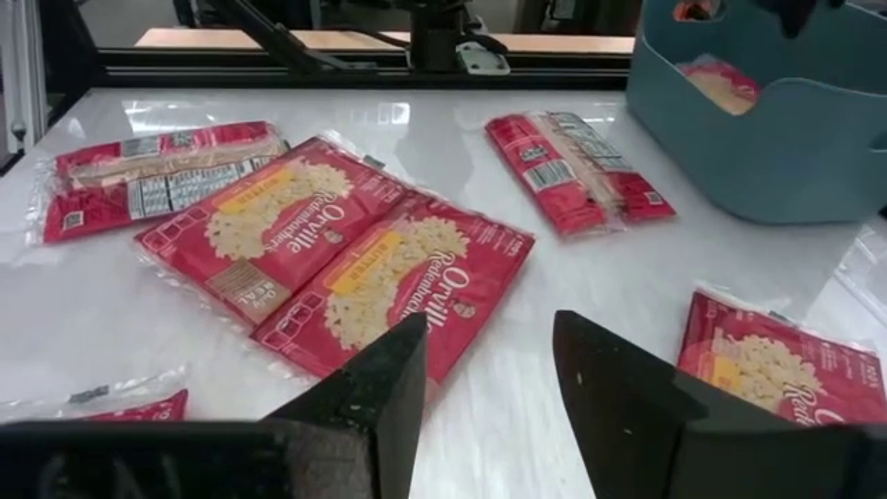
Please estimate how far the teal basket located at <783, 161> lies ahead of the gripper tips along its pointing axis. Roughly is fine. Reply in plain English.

22 centimeters ahead.

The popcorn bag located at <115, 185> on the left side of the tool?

Yes.

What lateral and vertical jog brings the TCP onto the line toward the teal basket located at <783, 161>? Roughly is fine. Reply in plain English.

23 centimeters right and 1 centimeter up should do it.

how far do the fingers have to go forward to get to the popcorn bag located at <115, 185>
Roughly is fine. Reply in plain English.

Approximately 22 centimeters.

